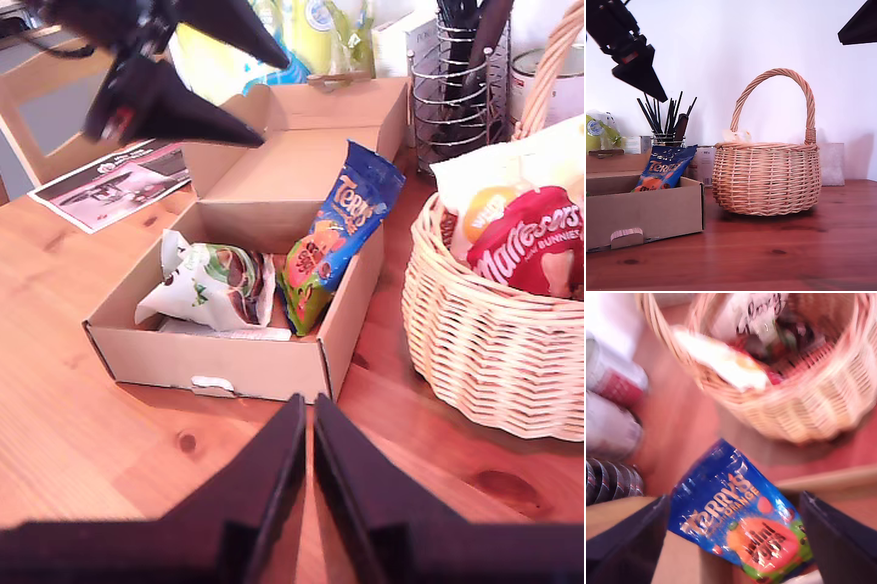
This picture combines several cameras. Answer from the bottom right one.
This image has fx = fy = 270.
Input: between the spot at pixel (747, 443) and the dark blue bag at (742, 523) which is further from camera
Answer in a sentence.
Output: That's the spot at pixel (747, 443).
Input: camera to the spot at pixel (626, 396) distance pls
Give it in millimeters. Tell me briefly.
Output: About 483 millimetres.
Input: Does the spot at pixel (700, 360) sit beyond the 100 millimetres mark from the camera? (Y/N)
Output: Y
